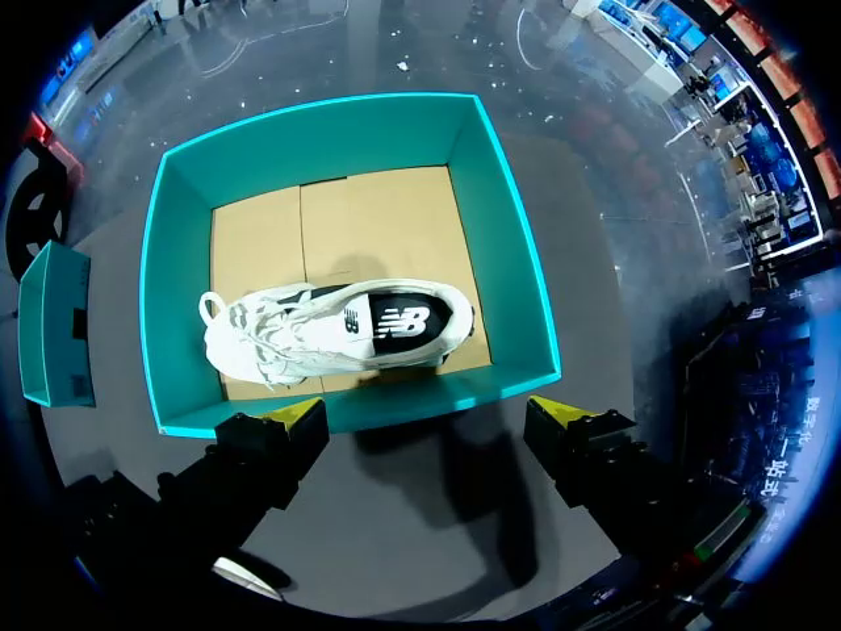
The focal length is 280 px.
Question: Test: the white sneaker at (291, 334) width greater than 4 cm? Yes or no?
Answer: yes

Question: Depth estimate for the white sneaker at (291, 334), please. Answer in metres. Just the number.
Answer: 0.229

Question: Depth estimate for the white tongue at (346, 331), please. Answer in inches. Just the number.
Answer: 8.7

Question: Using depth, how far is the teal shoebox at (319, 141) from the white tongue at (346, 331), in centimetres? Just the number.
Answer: 21.9

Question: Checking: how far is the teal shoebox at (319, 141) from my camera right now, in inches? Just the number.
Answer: 10.4

